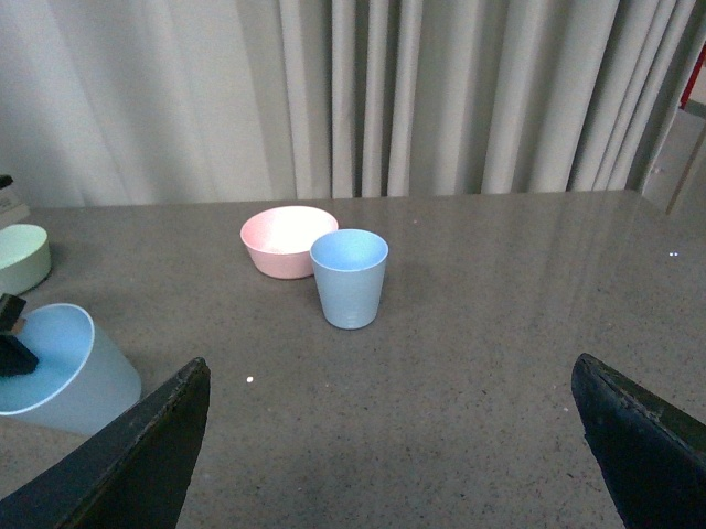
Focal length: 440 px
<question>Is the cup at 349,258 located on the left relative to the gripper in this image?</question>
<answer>Yes</answer>
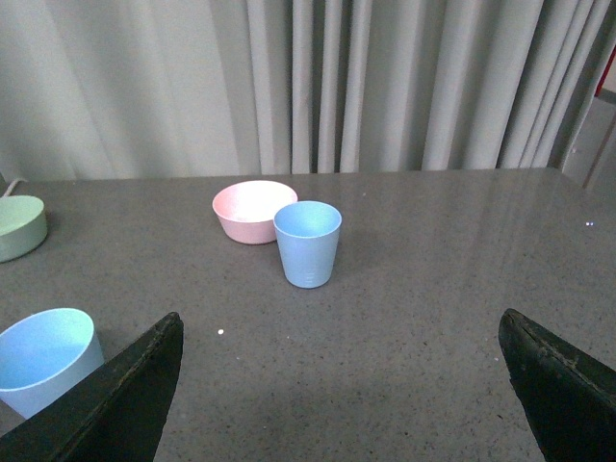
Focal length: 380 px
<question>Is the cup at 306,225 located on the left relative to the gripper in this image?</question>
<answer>Yes</answer>
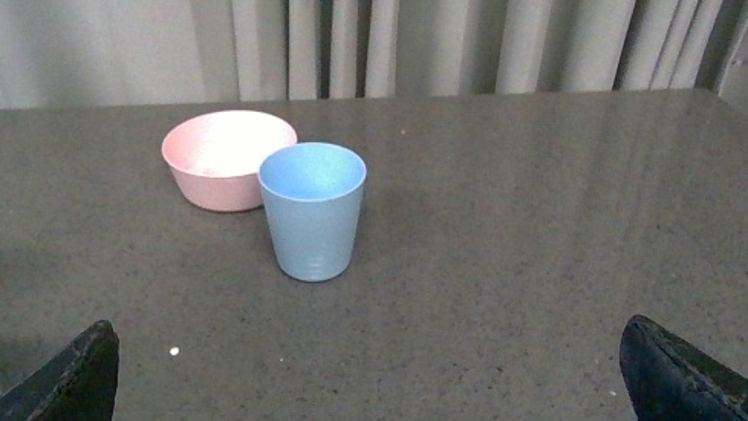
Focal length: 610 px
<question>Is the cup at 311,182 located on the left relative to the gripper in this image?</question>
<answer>Yes</answer>
